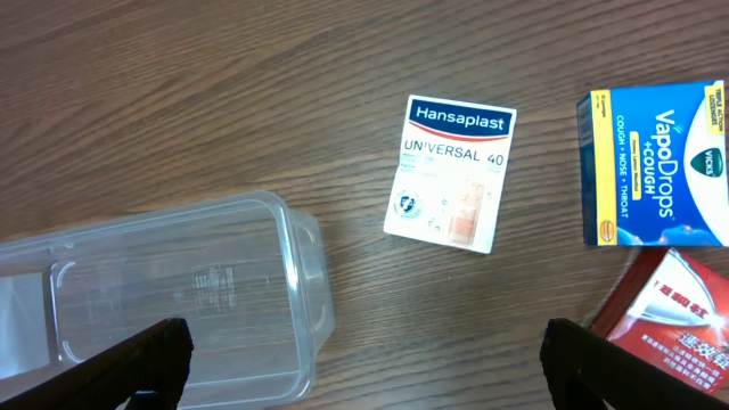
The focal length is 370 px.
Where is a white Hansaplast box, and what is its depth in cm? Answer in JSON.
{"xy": [449, 172], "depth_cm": 26.8}
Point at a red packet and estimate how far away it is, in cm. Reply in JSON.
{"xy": [672, 325], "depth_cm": 24.3}
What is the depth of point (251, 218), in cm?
33.7
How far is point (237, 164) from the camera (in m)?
0.346
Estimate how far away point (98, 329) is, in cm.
36.6
